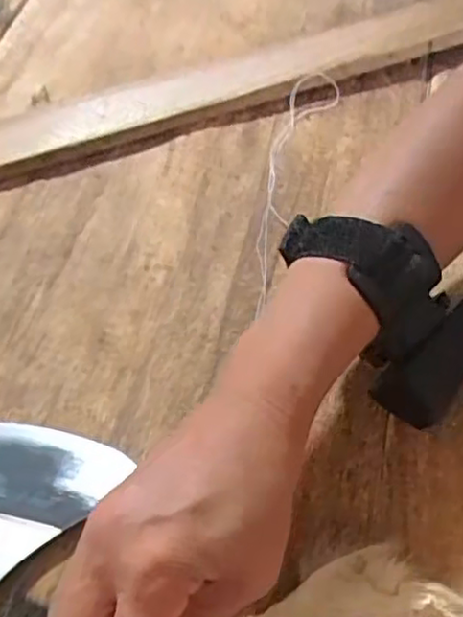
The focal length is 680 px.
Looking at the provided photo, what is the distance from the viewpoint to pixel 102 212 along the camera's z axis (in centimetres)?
41.1

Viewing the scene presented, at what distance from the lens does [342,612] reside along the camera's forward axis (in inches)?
10.42

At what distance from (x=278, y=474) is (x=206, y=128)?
0.266 m

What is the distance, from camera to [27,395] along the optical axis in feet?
1.123

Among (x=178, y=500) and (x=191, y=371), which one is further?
(x=191, y=371)

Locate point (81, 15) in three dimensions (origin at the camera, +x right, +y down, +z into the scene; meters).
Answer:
(-0.112, -0.220, 0.532)

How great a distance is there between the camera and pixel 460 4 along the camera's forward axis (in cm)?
47.7

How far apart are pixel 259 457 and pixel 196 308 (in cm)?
13.7

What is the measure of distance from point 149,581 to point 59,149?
0.949 ft

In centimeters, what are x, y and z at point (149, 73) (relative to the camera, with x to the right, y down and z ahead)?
(-5.6, -16.4, 48.7)

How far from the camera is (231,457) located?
0.241m

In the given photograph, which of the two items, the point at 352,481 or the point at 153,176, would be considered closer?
the point at 352,481

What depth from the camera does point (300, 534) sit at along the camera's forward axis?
11.49 inches

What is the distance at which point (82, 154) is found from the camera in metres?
0.433

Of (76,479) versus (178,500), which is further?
(76,479)

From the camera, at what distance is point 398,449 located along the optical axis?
313 millimetres

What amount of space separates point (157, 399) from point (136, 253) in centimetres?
9.4

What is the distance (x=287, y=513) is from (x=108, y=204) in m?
0.238

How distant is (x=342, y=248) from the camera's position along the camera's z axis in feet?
0.894

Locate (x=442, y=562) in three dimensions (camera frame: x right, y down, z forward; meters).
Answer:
(0.089, 0.108, 0.280)

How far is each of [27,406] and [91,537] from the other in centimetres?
11.4

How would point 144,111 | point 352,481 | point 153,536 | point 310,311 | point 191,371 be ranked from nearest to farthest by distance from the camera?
point 153,536
point 310,311
point 352,481
point 191,371
point 144,111

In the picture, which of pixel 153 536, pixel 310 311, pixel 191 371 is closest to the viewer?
pixel 153 536
